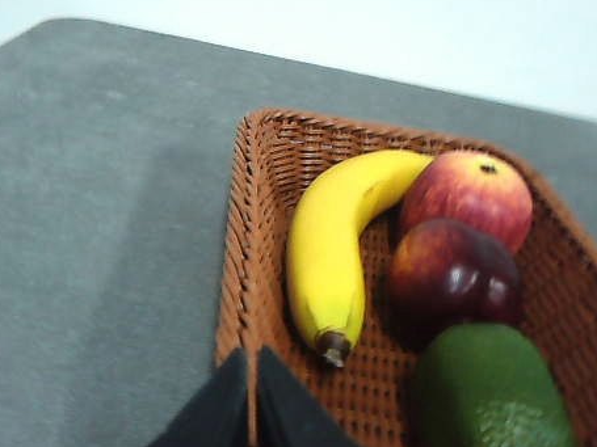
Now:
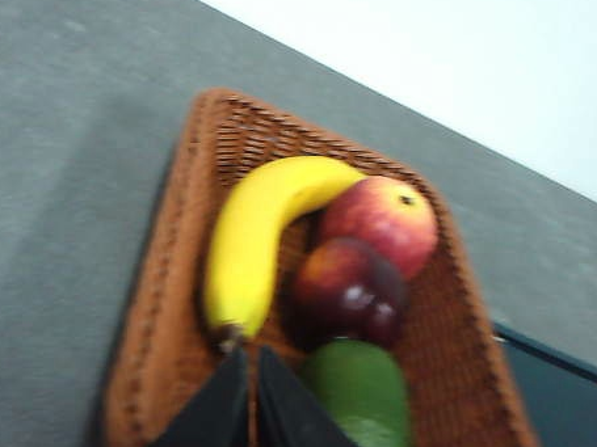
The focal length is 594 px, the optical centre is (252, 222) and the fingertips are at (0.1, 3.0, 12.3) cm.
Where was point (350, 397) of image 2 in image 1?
[483, 382]
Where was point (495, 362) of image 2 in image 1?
out of view
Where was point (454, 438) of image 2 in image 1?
out of view
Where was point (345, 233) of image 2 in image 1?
[430, 217]
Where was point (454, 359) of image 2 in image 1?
[590, 329]
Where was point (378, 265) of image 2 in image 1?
[476, 239]
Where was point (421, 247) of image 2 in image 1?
[518, 215]
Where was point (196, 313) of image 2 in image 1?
[289, 331]
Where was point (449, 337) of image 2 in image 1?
[577, 306]
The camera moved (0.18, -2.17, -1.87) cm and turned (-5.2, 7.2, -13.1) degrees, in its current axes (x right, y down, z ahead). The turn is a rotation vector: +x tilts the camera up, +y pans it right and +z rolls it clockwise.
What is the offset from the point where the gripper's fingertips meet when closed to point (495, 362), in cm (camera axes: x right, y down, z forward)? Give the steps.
Match in image 1: out of view, so can't triangulate
Depth: about 30.9 cm
Right of the camera: about 12.5 cm
Down from the camera: about 7.2 cm
Offset = (right, down, depth) - fingertips = (12.5, 7.2, 30.9) - (0.1, 3.0, 12.3) = (12.4, 4.2, 18.6) cm
Between the fingers? no
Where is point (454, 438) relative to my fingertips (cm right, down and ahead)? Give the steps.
Match in image 1: out of view, so can't triangulate
Depth: about 29.7 cm
Right of the camera = (x - centre x) * depth / focal length = (454 - 252) * 29.7 / 594 = 10.1 cm
Down from the camera = (y - centre y) * depth / focal length = (438 - 222) * 29.7 / 594 = 10.8 cm
Offset = (right, down, depth) - fingertips = (10.1, 10.8, 29.7) - (0.1, 3.0, 12.3) = (10.0, 7.8, 17.4) cm
Between the fingers? no
